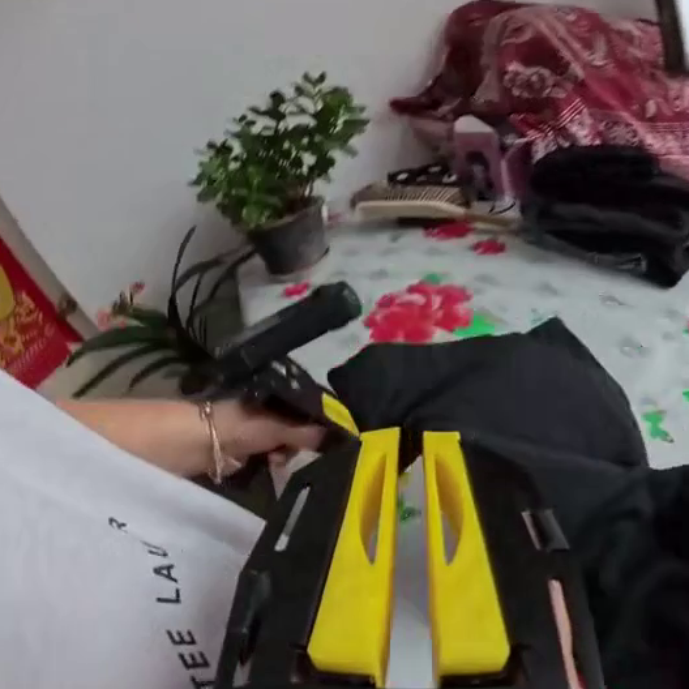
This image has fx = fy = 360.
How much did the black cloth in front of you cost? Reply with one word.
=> Unknown
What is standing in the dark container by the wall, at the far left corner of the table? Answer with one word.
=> Plant
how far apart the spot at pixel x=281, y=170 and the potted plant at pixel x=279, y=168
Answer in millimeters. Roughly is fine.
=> roughly 5 mm
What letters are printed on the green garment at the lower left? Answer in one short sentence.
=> The garment at the lower left is white, not green, and the letters I can make out include "LAU" and "TEE".
